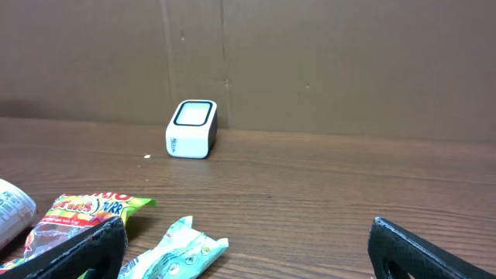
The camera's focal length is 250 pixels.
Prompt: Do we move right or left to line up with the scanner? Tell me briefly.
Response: Left for the scanner.

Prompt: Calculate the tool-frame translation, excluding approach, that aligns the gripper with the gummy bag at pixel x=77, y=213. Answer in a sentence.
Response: Move the gripper 21 cm to the left and 14 cm down.

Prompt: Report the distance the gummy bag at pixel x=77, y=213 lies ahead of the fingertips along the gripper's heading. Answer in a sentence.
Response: The gummy bag is 17 cm ahead.

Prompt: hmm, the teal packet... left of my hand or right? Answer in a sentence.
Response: That's left.

